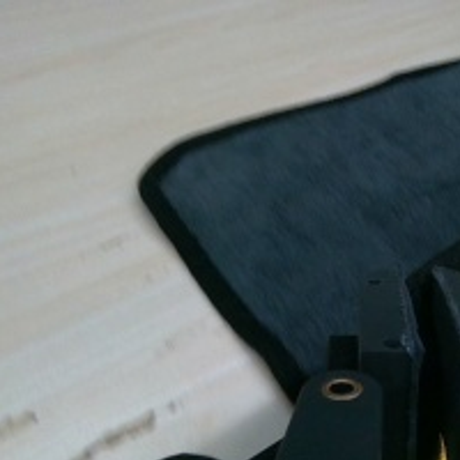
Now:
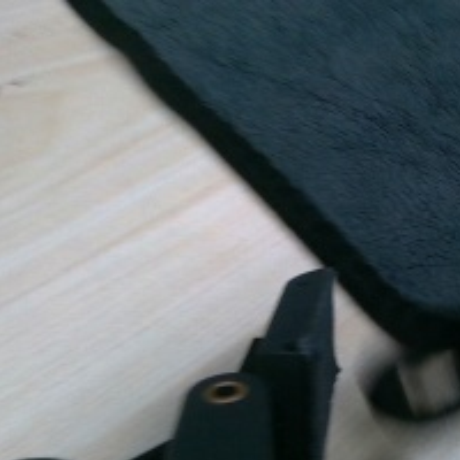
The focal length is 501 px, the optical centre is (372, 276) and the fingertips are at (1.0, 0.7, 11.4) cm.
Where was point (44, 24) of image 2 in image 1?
[189, 328]
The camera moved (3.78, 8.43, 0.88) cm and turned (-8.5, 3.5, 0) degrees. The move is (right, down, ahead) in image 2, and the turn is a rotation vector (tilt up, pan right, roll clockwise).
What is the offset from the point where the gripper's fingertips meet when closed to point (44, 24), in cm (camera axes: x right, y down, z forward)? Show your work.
In image 1: (189, 328)
Lens distortion: small
Without the rotation = (189, 328) rotated by (8.5, -3.5, 0) degrees = (154, 254)
Shift in y = 254 - 24 = 230 px
Pixels from centre = 254 - 276 = -22 px
Depth = (focal length * move down - pixels from centre * move ahead) / shift = (501 * 8.43 - (-22) * 0.88) / 230 = (4223.43 - (-19.36)) / 230 = 4242.79 / 230 = 18.4 cm
Right of the camera: about -12.2 cm
Down from the camera: about -9.4 cm
Offset = (right, down, depth) - fingertips = (-12.2, -9.4, 18.4) - (1.0, 0.7, 11.4) = (-13.2, -10.1, 7.0) cm
Is that point where the fingertips would close? no
